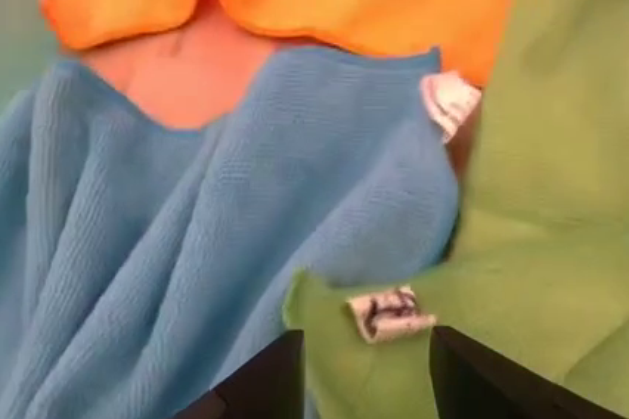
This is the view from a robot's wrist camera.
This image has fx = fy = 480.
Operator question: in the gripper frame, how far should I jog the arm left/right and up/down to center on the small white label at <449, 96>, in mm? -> 38 right, then 54 up
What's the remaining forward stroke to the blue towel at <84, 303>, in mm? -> 45
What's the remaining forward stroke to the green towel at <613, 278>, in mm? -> 49
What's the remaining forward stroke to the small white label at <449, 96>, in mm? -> 95
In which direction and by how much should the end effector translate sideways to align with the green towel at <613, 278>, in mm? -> 86 right
